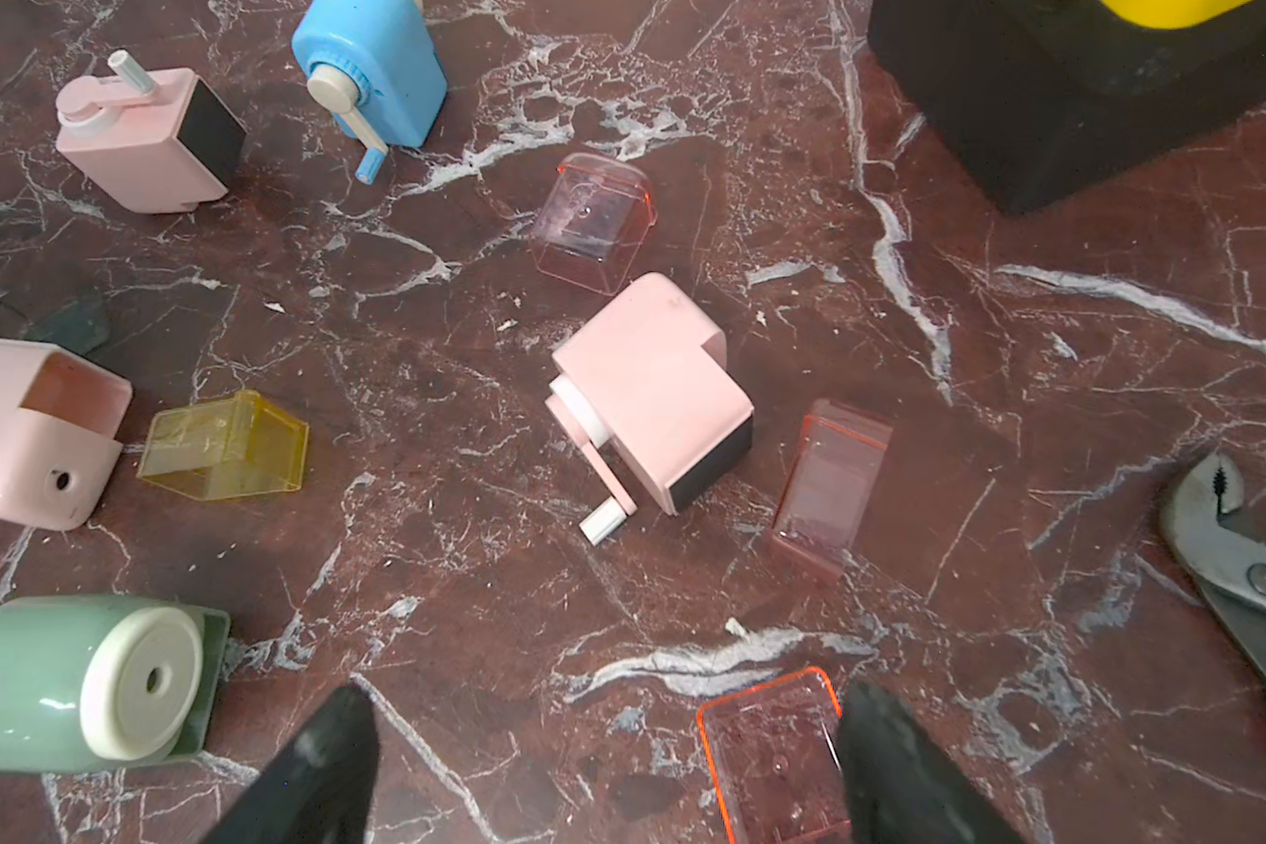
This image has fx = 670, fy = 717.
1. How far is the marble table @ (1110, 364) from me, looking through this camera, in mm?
307 millimetres
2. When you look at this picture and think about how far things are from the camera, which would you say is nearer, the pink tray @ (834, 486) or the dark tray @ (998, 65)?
the pink tray
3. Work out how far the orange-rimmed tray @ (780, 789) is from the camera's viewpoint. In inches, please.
10.2 inches
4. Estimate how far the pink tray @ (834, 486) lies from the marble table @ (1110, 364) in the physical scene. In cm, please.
15.9 centimetres
